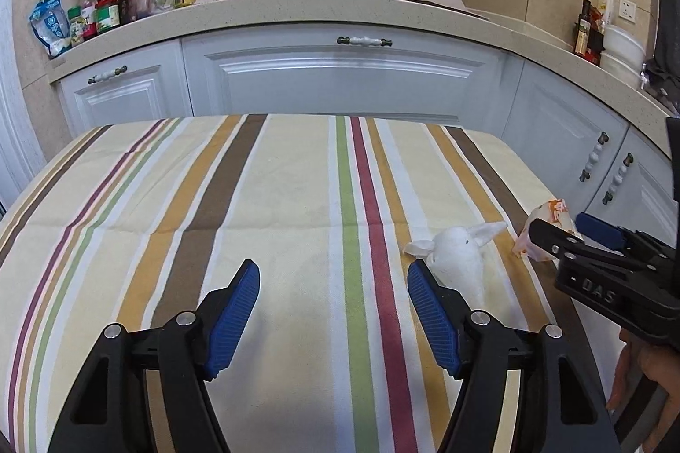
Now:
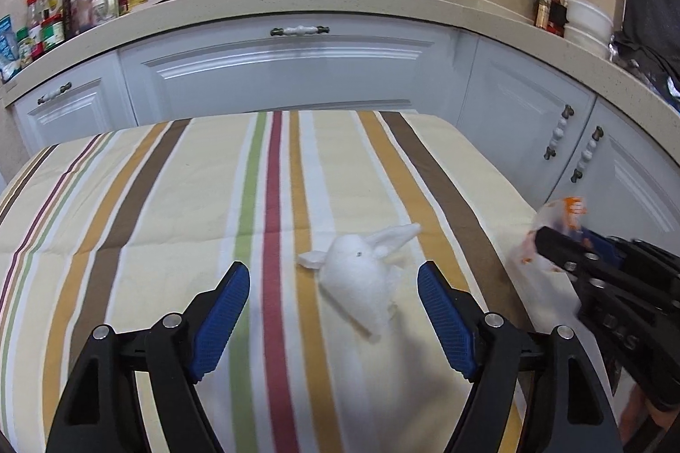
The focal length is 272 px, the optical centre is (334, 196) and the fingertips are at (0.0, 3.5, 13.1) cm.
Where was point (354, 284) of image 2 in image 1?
[463, 267]
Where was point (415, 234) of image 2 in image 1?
[502, 230]
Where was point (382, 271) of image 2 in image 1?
[481, 257]
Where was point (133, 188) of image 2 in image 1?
[217, 174]
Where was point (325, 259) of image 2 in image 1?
[434, 247]
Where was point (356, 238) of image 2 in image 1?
[461, 229]
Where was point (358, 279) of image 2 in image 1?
[466, 263]
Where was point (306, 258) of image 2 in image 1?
[416, 246]
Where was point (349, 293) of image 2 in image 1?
[458, 275]
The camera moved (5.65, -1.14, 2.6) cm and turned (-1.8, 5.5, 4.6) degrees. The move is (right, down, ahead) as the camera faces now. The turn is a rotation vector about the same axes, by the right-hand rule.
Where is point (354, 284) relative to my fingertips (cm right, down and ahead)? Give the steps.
Match in image 1: (463, 267)
Lens distortion: too large to triangulate
Depth ≈ 13.1 cm
Right of the camera ≈ 1.0 cm
Down from the camera ≈ 4.4 cm
Offset = (right, down, depth) - fingertips = (1.0, 4.4, 13.1) - (0.0, 3.5, 13.1) = (1.0, 0.9, 0.0) cm
Between the fingers? yes
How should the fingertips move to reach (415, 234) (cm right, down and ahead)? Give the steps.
Match in image 1: (502, 230)
Lens distortion: too large to triangulate
Depth ≈ 14.6 cm
Right of the camera ≈ 4.5 cm
Down from the camera ≈ 2.1 cm
Offset = (right, down, depth) - fingertips = (4.5, 2.1, 14.6) - (0.0, 3.5, 13.1) = (4.5, -1.4, 1.5) cm
Between the fingers? no
